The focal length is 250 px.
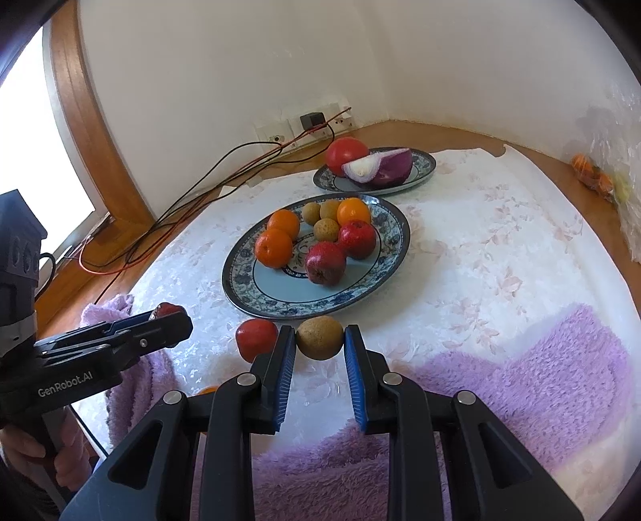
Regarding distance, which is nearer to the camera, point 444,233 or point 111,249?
point 444,233

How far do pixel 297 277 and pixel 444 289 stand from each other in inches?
4.73

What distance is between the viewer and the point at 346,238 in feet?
0.636

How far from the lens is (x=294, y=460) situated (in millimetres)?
88

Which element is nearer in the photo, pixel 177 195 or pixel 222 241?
pixel 222 241

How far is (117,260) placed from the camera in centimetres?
45.3

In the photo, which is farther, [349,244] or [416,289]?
[349,244]

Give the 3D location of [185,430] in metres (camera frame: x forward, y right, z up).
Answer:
(0.058, -0.043, -0.051)

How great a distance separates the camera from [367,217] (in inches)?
8.48

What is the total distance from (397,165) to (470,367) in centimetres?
21.0

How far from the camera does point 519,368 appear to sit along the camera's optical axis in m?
0.083

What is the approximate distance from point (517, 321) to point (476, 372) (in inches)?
2.28

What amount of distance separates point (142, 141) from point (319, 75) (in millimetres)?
485

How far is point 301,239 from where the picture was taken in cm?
25.2

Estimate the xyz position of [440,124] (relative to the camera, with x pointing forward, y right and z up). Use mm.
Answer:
(511, 321, 389)

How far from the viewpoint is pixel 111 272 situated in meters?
0.401

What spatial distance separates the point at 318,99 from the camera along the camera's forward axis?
0.551 meters

